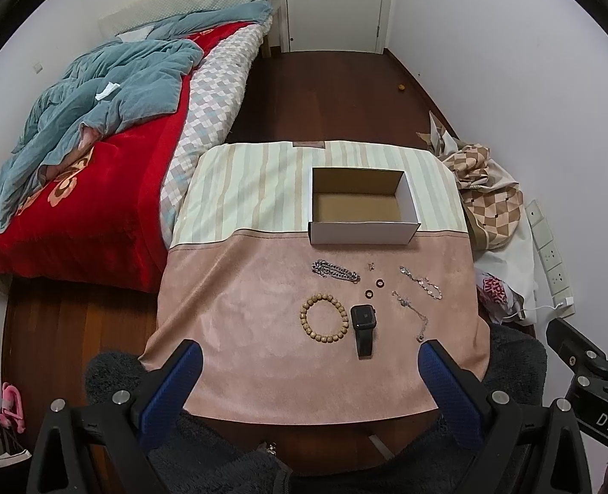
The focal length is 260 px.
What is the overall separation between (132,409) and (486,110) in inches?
55.03

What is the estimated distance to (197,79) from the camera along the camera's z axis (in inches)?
28.74

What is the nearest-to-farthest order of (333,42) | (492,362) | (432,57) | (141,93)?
1. (492,362)
2. (141,93)
3. (432,57)
4. (333,42)

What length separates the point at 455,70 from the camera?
1.018 metres

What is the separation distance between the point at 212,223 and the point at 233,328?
20.7cm

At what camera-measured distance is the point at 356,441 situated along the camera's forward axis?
25.13 inches

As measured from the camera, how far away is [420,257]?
44.1cm

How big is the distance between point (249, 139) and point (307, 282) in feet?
3.594

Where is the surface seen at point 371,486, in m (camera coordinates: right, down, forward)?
(0.094, 0.330, 0.241)

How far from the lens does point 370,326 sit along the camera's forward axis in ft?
1.120

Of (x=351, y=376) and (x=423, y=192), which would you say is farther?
(x=423, y=192)

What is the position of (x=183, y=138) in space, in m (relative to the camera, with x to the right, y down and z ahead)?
(-0.307, -0.281, 0.580)

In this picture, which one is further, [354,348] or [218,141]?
[218,141]

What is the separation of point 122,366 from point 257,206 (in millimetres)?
364

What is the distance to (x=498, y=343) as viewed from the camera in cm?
36.7

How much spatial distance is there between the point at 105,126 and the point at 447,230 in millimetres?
984

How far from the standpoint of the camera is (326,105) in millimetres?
1421

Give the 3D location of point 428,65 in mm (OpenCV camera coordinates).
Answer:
(805, -1215, 1275)

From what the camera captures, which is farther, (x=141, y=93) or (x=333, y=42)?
(x=333, y=42)

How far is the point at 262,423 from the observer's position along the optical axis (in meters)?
0.313

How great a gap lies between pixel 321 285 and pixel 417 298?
0.165m

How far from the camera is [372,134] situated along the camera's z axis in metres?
1.291

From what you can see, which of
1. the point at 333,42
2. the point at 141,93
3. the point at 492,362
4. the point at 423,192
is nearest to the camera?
the point at 492,362
